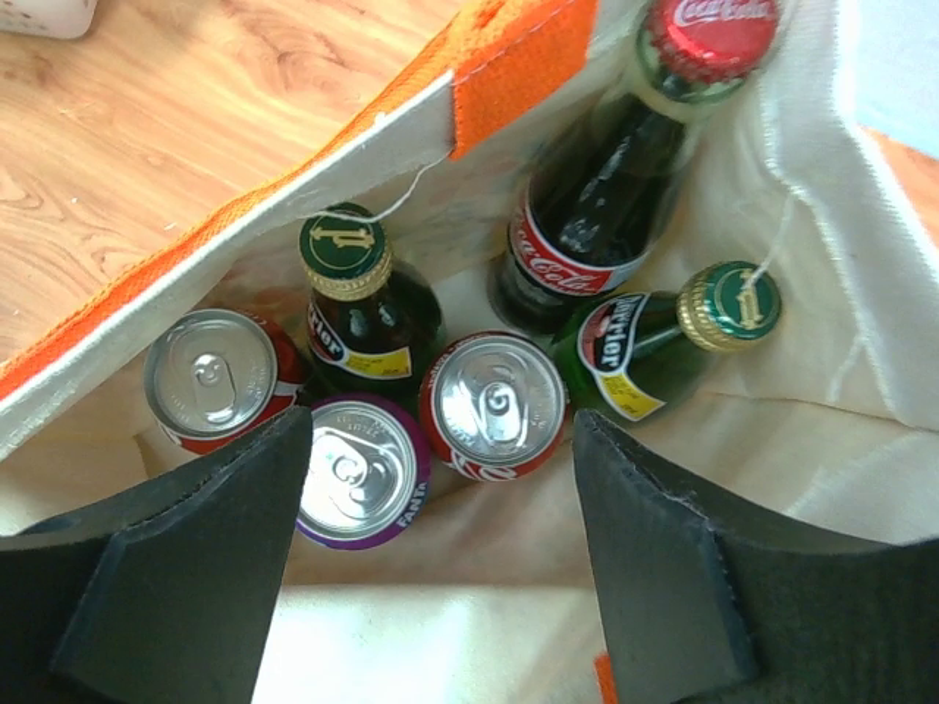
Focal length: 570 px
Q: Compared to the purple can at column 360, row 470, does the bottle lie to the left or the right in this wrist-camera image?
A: Right
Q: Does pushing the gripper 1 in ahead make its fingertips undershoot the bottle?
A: Yes
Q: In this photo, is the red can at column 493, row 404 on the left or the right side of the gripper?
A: Right
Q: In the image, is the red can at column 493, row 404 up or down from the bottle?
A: Down
